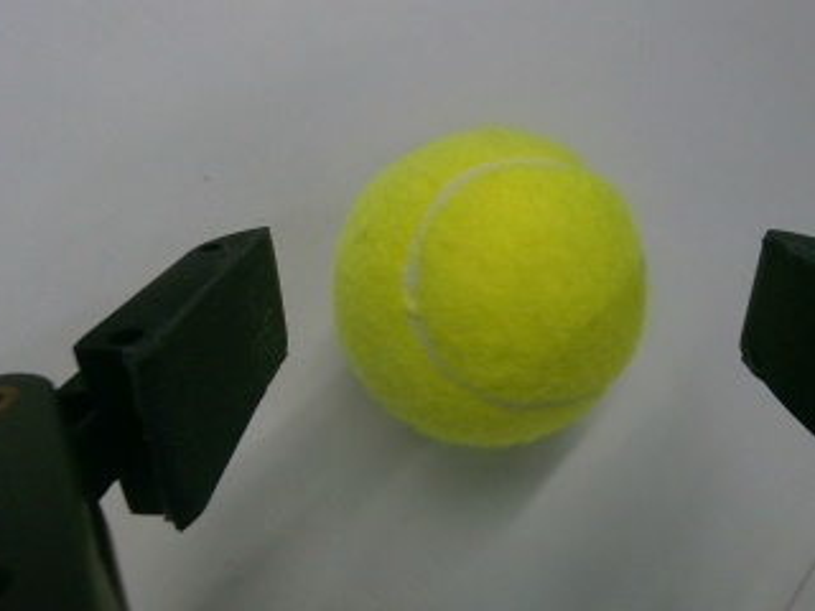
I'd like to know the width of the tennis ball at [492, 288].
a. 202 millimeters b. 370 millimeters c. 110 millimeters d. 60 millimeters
d.
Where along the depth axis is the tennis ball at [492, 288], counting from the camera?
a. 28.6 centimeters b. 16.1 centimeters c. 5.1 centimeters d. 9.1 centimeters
d.
